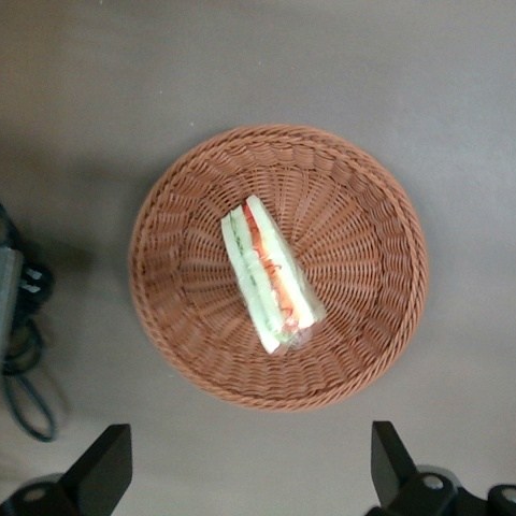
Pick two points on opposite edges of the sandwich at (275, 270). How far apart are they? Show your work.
Physical span ≈ 5.6 cm
Edge pixels: (240, 290), (295, 259)
Span in the image = √((295 - 240)² + (290 - 259)²) = 63 px
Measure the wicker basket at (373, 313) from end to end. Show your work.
Physical span ≈ 29.0 cm
Edge pixels: (130, 268), (427, 268)
Span in the image = 427 - 130 = 297 px
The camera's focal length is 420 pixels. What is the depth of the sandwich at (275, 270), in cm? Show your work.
Distance = focal length · physical span / span in the image = 420 · 5.6 / 63 = 37.3 cm
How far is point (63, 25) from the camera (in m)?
0.403
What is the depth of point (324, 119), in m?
0.423
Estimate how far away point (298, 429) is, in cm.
51.3
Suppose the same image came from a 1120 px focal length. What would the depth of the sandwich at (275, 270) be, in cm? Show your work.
Distance = focal length · physical span / span in the image = 1120 · 5.6 / 63 = 99.6 cm
